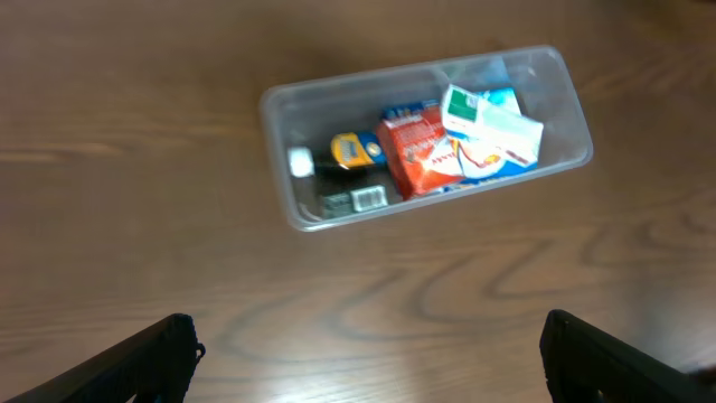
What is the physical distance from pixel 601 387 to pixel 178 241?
1.324 ft

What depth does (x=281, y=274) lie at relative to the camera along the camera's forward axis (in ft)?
1.310

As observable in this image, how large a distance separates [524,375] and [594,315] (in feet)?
1.514

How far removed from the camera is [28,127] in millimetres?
381

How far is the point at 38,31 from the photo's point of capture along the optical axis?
0.399 metres

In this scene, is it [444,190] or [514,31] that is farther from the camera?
[514,31]

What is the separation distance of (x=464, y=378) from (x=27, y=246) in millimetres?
484

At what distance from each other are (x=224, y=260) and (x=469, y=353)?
0.297m

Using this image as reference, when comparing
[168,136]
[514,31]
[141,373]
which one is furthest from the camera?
[514,31]

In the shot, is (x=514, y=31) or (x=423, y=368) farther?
(x=514, y=31)

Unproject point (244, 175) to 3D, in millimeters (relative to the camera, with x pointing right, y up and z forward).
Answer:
(-135, 31, 412)

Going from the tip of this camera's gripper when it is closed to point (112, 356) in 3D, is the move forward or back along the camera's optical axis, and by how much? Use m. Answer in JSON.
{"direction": "back", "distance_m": 0.028}

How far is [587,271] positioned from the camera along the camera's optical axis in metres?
0.467

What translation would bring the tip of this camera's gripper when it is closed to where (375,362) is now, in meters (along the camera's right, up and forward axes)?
(0.014, -0.143, 0.305)

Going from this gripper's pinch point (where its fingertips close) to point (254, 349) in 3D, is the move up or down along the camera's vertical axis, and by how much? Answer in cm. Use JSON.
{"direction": "down", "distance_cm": 12.1}

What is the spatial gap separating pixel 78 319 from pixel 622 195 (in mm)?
668

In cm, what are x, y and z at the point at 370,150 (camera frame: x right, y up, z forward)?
(0.8, 5.7, 39.9)

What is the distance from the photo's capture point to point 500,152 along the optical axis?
42.0cm

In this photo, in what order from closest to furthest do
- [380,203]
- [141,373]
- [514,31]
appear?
[141,373] < [380,203] < [514,31]

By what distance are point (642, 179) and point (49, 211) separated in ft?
2.402

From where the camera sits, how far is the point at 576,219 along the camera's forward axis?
1.566ft

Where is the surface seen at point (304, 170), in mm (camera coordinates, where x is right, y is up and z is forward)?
(-63, 34, 393)

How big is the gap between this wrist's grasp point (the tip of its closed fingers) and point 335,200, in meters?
0.268

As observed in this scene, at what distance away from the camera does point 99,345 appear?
1.170 ft

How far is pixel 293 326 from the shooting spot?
0.392m

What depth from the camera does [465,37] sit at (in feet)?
1.632

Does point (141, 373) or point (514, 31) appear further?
point (514, 31)
